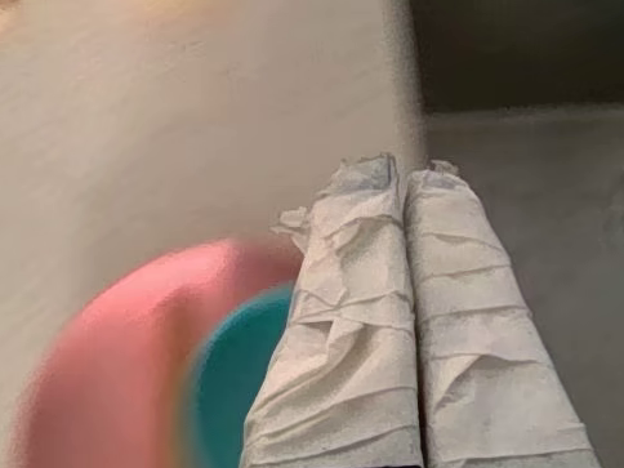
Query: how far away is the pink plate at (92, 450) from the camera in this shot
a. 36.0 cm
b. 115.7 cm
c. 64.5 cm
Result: a.
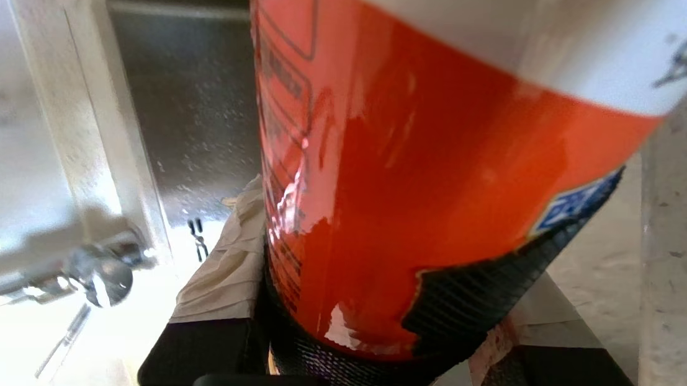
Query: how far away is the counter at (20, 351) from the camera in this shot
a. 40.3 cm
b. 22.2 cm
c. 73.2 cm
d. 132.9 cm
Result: a.
